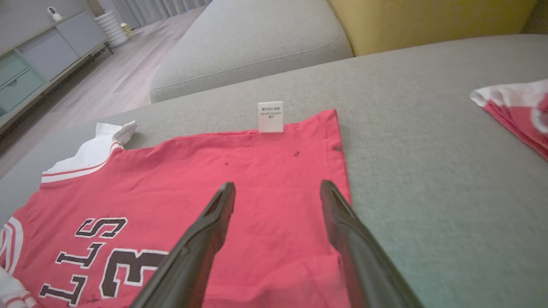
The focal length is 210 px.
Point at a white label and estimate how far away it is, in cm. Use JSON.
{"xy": [271, 116], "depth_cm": 22.3}
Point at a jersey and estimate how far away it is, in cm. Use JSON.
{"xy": [265, 188], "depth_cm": 18.9}
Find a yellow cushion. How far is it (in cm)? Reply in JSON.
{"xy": [428, 22], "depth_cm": 36.9}
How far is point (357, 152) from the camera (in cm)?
19.6
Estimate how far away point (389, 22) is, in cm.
38.8
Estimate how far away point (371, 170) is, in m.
0.18
